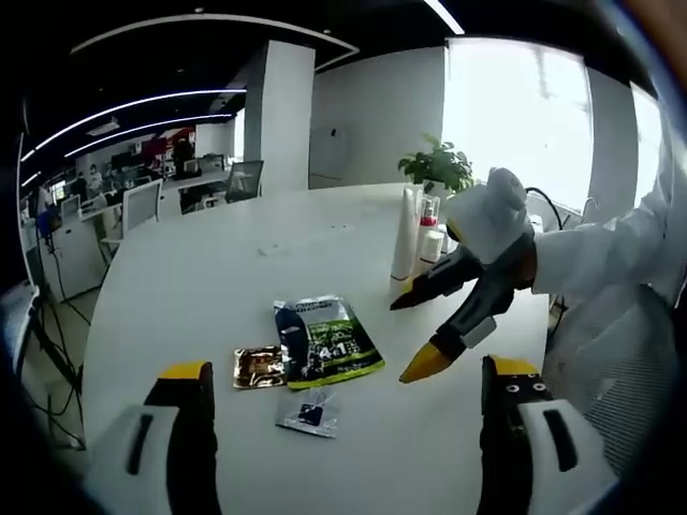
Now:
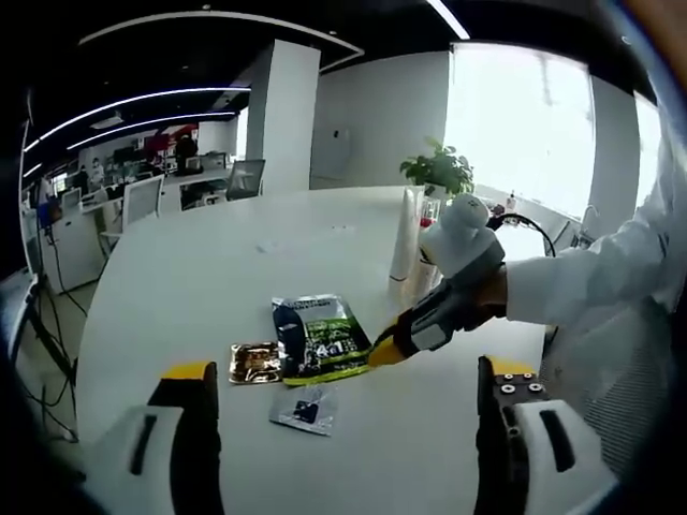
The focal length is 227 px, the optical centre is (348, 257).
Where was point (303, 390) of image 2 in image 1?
[307, 392]
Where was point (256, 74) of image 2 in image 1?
[251, 75]
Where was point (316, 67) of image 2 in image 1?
[311, 66]
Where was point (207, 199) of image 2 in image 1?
[207, 201]
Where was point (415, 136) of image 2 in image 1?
[413, 133]
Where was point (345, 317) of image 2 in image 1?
[347, 318]
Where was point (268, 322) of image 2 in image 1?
[271, 325]
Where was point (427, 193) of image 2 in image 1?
[427, 190]
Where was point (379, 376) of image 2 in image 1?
[382, 377]
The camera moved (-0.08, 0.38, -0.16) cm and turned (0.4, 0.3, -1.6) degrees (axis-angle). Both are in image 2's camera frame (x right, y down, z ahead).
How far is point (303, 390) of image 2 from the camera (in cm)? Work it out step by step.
In image 1: (307, 392)
Lens distortion: too large to triangulate
Depth by eye ≈ 21.1 cm
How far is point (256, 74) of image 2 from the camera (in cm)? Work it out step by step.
In image 1: (251, 75)
Lens distortion: too large to triangulate
Depth by eye ≈ 220.1 cm
